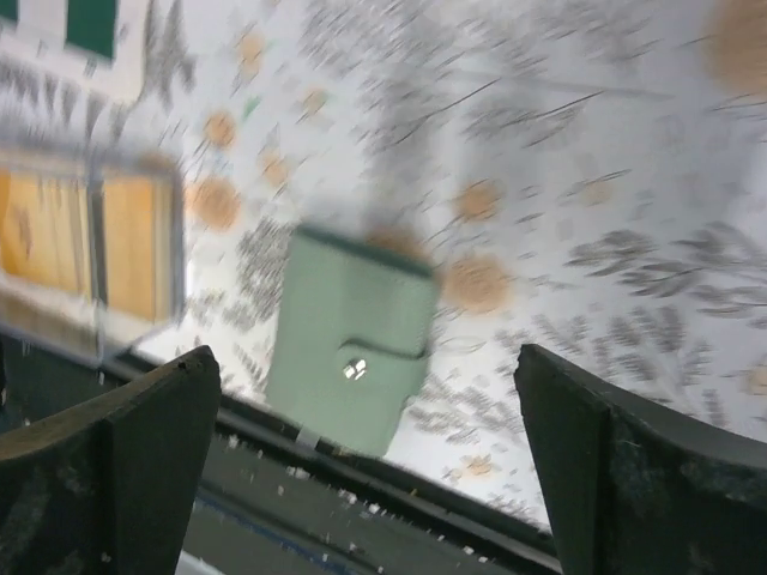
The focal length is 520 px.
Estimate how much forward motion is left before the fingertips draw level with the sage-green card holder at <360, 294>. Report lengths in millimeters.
78
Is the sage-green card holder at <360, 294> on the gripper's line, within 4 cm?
no
